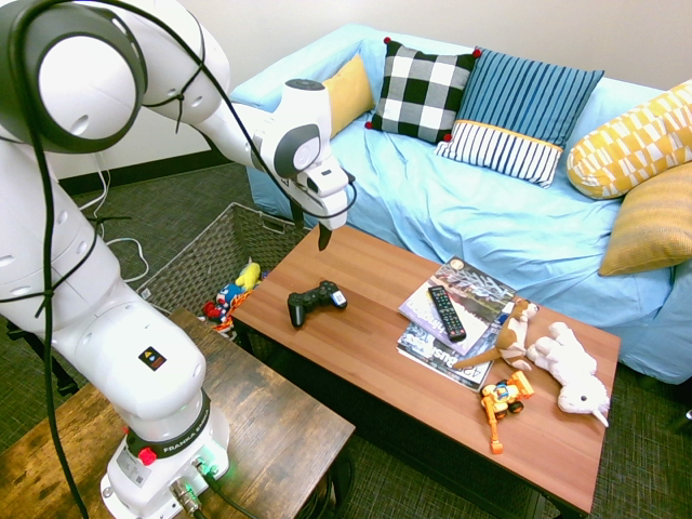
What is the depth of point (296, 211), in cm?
97.5
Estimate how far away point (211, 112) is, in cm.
50.5
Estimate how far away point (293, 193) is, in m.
0.928
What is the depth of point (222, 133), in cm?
72.0
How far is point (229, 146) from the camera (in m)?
0.734
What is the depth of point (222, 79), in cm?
49.1
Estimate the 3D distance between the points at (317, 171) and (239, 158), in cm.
14.7
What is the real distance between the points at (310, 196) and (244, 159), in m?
0.176
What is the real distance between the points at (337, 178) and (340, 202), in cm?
4.6
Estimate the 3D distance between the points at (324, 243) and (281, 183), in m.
0.160
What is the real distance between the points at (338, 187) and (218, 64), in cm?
36.6
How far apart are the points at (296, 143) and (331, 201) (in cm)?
15.4
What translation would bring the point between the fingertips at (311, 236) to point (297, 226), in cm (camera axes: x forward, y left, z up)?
1.2, 3.3, 2.3
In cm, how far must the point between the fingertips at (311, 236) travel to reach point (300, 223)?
4.2
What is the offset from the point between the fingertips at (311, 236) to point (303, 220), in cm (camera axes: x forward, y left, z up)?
1.2, 2.1, 3.8
